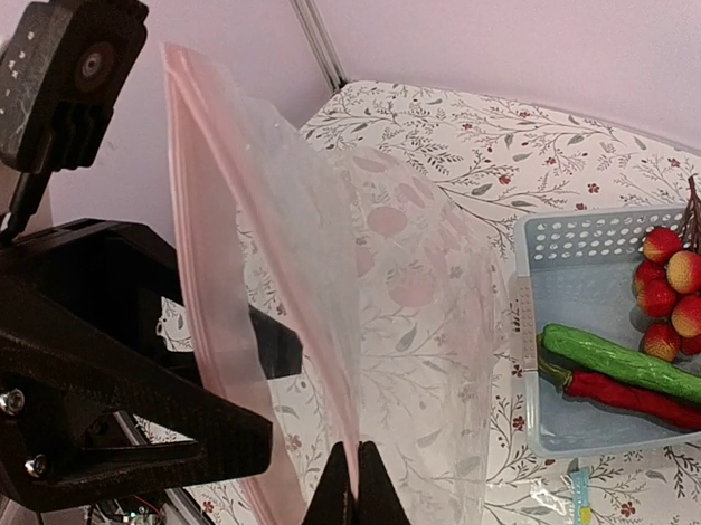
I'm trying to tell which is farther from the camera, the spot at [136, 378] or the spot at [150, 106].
the spot at [150, 106]

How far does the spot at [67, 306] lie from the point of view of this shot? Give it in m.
approx. 0.097 m

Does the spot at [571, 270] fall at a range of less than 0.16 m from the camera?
no

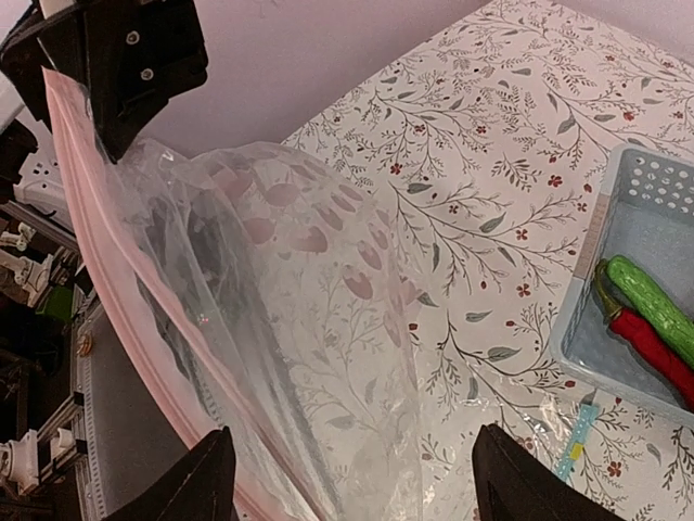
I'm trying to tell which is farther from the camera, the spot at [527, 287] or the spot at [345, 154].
the spot at [345, 154]

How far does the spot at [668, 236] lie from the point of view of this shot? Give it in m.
approx. 0.272 m

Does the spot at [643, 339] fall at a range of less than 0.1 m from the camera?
no

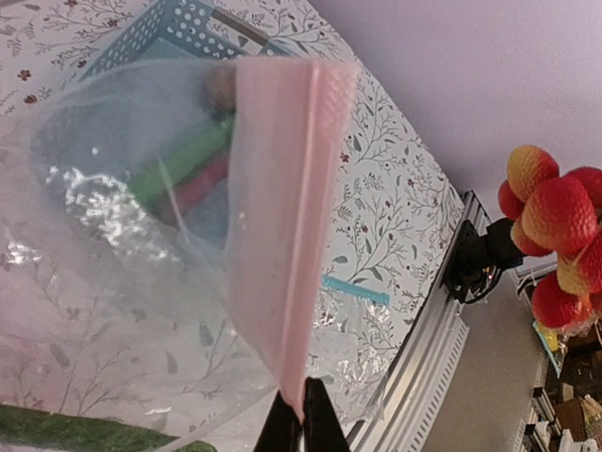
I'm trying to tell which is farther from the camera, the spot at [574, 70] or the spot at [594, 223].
the spot at [574, 70]

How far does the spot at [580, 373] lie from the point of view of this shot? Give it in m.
approx. 3.085 m

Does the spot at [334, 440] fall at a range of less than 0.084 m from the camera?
yes

